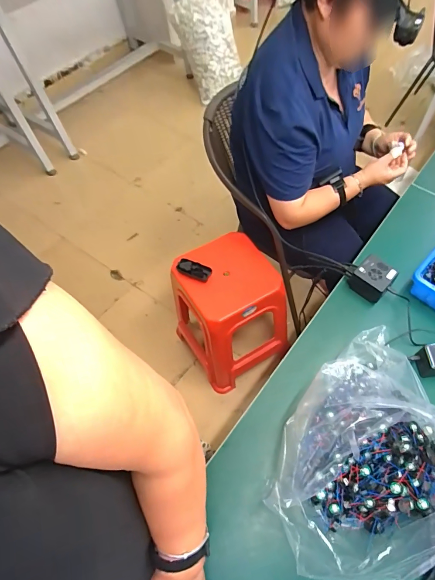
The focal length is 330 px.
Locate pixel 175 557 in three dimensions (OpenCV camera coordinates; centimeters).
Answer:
(-4.9, 30.7, 32.2)

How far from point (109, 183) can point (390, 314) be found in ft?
6.60

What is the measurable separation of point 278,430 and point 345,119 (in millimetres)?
853

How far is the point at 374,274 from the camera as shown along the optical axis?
0.68m

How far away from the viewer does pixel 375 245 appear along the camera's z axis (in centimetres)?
101.4

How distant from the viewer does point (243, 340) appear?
4.853 feet

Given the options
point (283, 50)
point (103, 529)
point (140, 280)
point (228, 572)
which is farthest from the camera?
point (140, 280)

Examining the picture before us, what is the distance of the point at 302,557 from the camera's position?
15.12 inches

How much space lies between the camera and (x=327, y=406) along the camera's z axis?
503 mm

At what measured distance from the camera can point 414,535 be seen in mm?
345

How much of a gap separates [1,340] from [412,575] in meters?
0.47

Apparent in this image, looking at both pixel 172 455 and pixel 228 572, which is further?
pixel 228 572

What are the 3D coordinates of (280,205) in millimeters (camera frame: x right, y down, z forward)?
(188, -214, 963)

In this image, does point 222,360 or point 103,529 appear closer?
point 103,529

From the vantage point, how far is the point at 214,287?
1086mm

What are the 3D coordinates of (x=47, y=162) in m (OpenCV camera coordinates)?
(-0.981, -0.696, 2.385)

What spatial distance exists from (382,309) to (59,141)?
94.51 inches

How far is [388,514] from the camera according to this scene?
405 millimetres

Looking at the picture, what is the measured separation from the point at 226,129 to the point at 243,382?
926 mm

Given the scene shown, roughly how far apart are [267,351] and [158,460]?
3.346ft

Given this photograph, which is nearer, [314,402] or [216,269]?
[314,402]

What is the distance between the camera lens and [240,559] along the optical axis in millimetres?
437

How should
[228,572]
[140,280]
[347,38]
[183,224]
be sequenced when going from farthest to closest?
1. [183,224]
2. [140,280]
3. [347,38]
4. [228,572]
